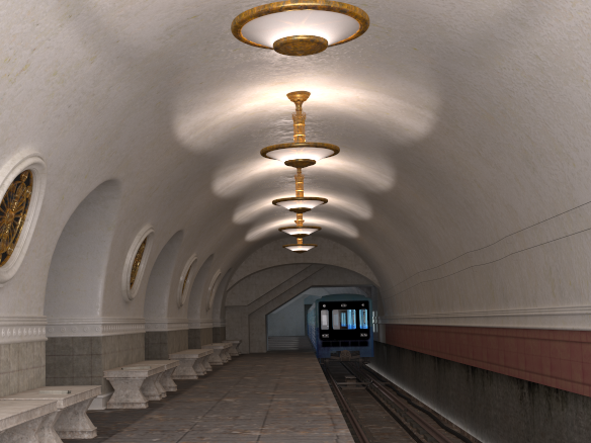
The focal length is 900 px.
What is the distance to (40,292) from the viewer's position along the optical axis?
903 cm

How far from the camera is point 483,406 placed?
15.2 metres

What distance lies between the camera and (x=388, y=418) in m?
20.7

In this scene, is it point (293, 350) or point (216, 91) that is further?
point (293, 350)

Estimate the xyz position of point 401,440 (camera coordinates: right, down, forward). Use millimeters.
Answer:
(1969, 4099, 16850)

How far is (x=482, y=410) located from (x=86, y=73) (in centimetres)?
1019

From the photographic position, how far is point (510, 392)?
43.5 ft

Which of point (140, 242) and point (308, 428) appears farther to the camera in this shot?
point (140, 242)

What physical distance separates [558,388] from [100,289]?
5918 millimetres

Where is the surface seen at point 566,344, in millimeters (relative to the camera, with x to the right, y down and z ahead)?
(2982, 1363, 10123)

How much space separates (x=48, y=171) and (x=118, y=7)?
199 centimetres

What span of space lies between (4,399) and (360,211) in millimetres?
14424

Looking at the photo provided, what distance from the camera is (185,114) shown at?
10.7 m

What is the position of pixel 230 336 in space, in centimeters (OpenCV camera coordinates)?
(-234, 410, 3187)

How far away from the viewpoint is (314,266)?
32141 millimetres

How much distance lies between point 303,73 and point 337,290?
45065mm

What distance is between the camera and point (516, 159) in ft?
32.8

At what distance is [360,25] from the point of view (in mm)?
6546

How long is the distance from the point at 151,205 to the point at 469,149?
4.67 meters

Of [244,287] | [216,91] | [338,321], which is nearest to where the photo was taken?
[216,91]

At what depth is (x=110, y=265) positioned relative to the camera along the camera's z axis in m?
12.1

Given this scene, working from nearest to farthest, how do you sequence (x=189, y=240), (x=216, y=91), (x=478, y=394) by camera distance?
(x=216, y=91) → (x=478, y=394) → (x=189, y=240)

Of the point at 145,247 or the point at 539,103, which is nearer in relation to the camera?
the point at 539,103
